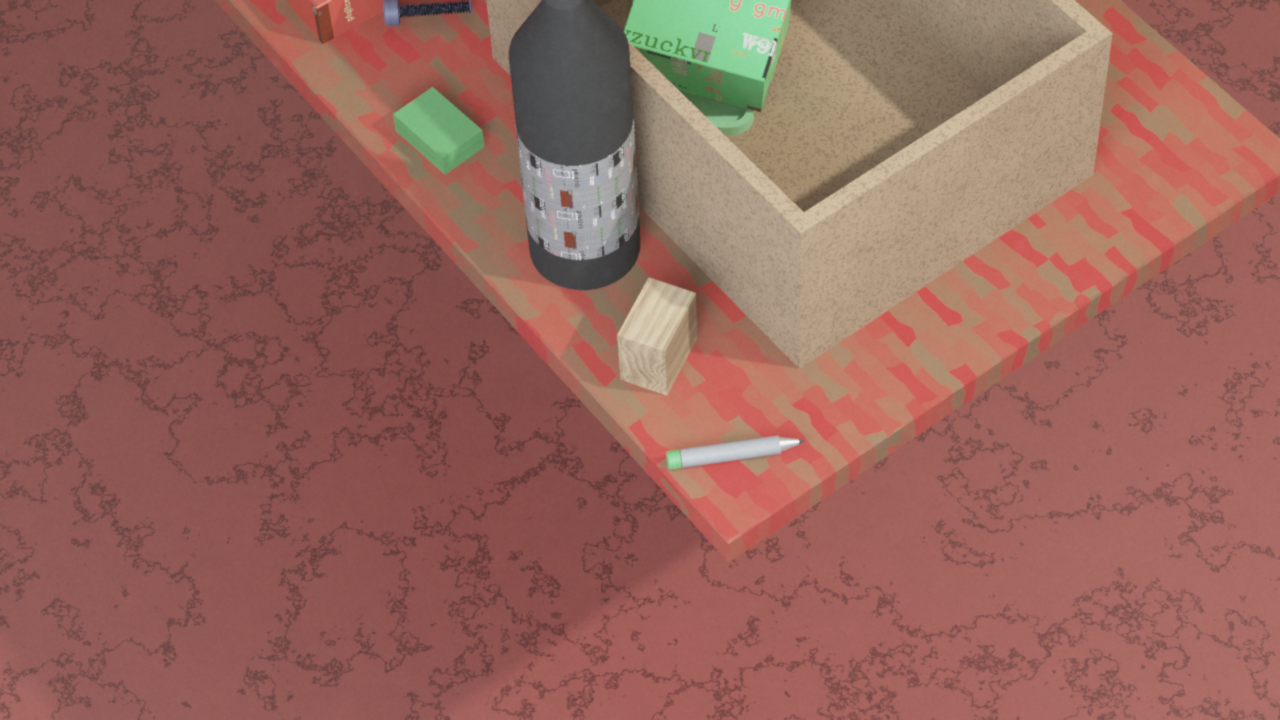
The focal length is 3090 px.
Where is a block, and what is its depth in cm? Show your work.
Pixel: (438, 130)
Edge pixels: (409, 104), (468, 156)
Size in the image = √((468 − 409)² + (156 − 104)²) = 79 px
True size ≈ 6.7 cm
Distance = focal length × true size ÷ size in the image = 3090 × 6.7 ÷ 79 = 262.1 cm
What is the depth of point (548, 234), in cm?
236.2
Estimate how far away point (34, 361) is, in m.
3.171
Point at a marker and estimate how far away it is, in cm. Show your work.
Pixel: (729, 451)
Edge pixels: (667, 460), (804, 441)
Size in the image = √((804 − 667)² + (460 − 441)²) = 138 px
True size ≈ 10.4 cm
Distance = focal length × true size ÷ size in the image = 3090 × 10.4 ÷ 138 = 232.9 cm
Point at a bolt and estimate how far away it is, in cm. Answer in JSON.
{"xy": [417, 10], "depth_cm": 256.2}
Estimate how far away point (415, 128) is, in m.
2.481
